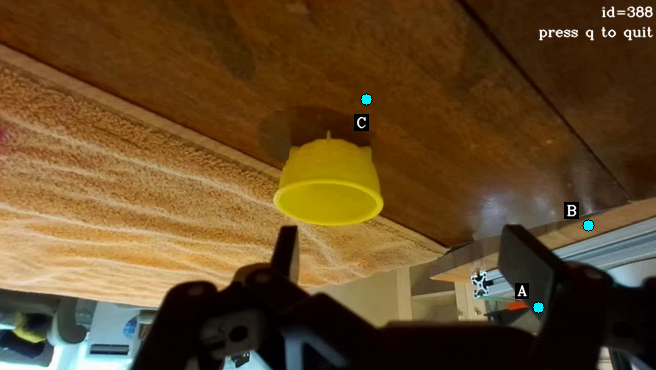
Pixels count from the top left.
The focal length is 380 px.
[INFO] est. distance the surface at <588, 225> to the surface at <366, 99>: 13.4 in
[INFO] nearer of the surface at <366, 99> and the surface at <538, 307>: the surface at <538, 307>
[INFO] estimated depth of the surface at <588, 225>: 15.6 in
